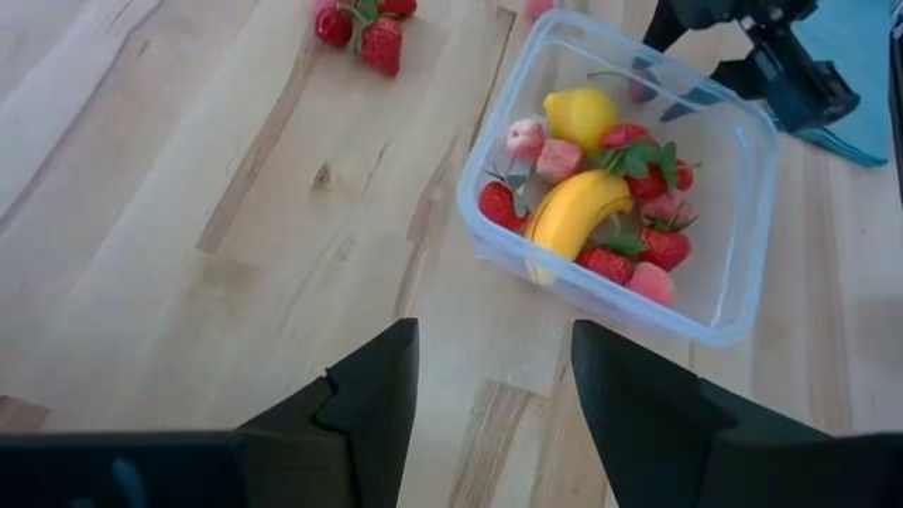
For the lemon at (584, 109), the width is 5cm.
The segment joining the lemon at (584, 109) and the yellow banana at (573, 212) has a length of 7cm.
